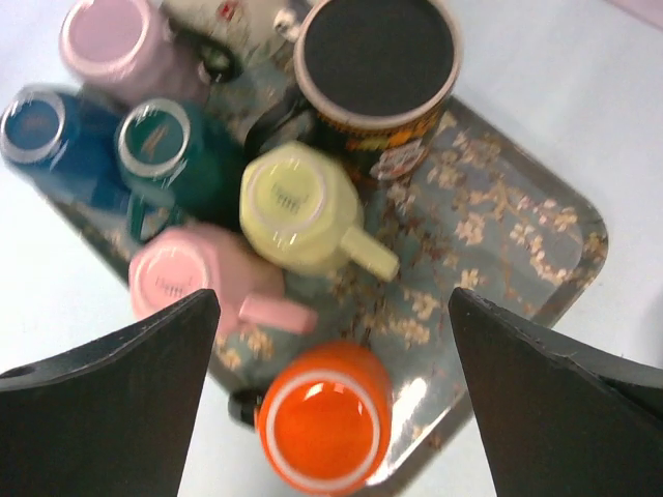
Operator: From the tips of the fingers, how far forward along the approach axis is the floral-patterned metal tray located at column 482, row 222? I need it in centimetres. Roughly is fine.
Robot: 15 cm.
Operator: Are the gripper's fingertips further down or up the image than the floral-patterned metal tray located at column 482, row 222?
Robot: Down.
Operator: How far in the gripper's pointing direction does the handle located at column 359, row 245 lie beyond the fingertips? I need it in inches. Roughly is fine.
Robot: 4 in.
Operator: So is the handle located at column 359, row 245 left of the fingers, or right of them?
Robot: Right.
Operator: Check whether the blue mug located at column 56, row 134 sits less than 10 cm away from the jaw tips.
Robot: No.
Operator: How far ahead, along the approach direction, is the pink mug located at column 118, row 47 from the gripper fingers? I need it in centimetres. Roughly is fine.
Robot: 22 cm.
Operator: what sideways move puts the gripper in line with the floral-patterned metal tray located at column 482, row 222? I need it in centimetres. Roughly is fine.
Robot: 12 cm to the right.
